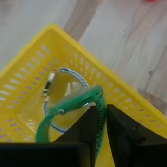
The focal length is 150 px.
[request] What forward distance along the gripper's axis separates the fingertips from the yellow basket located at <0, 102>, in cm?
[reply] 3.3
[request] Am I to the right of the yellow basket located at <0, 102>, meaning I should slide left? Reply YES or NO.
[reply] YES
